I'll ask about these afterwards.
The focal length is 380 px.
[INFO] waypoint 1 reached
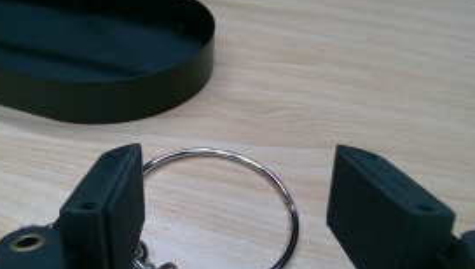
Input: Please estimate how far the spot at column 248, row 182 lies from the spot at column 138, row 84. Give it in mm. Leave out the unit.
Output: 85
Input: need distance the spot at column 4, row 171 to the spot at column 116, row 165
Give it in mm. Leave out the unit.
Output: 138
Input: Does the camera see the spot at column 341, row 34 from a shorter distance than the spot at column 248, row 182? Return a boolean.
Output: False
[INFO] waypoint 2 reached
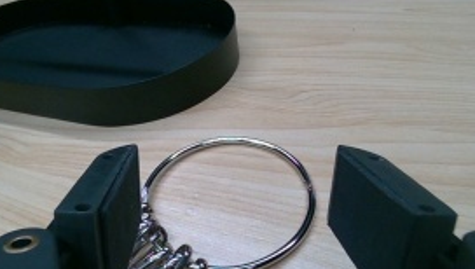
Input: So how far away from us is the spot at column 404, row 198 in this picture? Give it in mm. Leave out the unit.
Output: 78
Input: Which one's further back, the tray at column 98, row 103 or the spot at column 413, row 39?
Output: spot at column 413, row 39
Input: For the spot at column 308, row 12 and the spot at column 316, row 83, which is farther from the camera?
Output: spot at column 308, row 12
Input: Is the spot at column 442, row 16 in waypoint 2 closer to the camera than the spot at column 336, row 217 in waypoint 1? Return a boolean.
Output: False
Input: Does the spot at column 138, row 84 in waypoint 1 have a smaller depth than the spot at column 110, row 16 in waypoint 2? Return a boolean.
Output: True
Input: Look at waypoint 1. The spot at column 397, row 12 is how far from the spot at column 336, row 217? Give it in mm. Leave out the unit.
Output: 355
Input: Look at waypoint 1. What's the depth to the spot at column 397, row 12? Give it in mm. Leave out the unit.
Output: 401
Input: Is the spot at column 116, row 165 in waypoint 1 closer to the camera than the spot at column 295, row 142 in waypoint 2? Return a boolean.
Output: True
